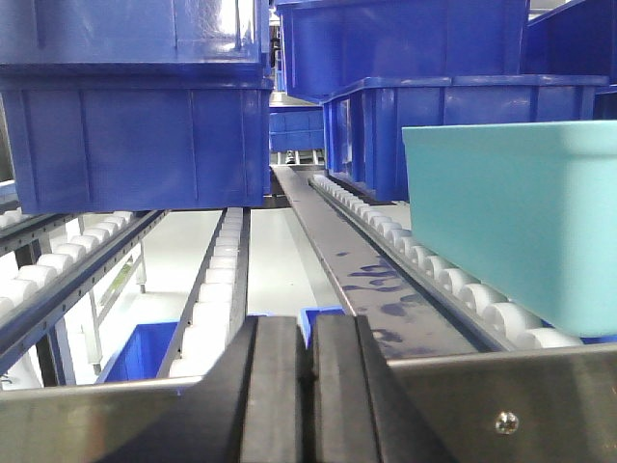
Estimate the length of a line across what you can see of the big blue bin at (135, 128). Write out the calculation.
True size ≈ 17.0 cm
Opposite edges: (135, 76), (137, 210)
Apparent size = √((137 − 135)² + (210 − 76)²) = 134 px
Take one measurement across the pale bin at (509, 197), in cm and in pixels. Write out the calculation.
True size ≈ 10.6 cm
Opposite edges: (509, 124), (509, 297)
Apparent size = 297 − 124 = 173 px
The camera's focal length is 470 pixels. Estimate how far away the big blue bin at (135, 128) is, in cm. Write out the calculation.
Distance from the camera = focal length × true size / apparent size = 470 × 17.0 / 134 = 59.6 cm
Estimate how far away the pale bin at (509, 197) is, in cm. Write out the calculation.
Distance from the camera = focal length × true size / apparent size = 470 × 10.6 / 173 = 28.8 cm
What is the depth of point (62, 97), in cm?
58.1
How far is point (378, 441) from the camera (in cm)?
7.0
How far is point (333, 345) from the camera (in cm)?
9.5
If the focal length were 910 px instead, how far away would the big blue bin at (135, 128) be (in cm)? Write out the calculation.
Distance from the camera = focal length × true size / apparent size = 910 × 17.0 / 134 = 115.4 cm
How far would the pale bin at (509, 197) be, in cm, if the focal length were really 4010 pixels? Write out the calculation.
Distance from the camera = focal length × true size / apparent size = 4010 × 10.6 / 173 = 245.7 cm
